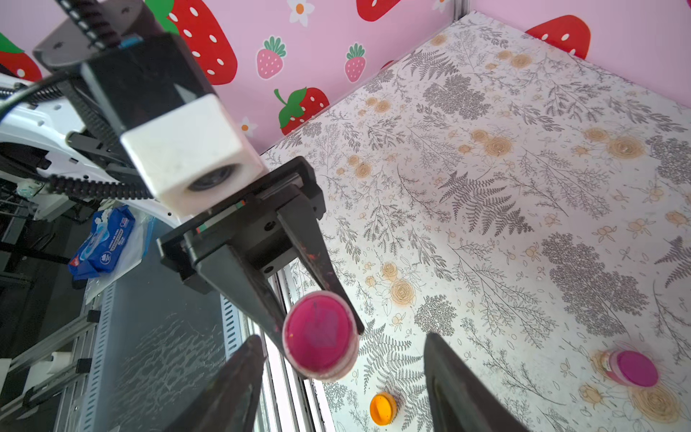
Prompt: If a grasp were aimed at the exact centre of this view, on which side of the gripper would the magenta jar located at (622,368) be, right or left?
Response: right

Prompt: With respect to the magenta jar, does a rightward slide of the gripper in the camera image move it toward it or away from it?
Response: toward it

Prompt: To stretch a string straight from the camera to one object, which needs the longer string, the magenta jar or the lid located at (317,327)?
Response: the magenta jar

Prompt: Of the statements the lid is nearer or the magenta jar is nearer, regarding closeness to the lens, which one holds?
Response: the lid is nearer

